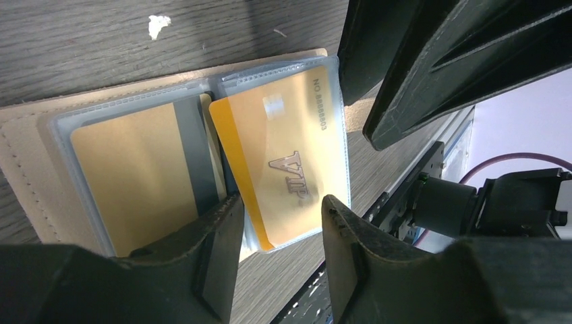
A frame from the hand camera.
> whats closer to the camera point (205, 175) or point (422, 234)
point (205, 175)
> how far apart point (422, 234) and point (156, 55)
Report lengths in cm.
39.5
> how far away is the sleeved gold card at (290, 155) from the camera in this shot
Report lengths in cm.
13.8
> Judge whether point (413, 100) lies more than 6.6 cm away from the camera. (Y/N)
Y
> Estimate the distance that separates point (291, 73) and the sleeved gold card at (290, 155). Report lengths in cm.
3.8
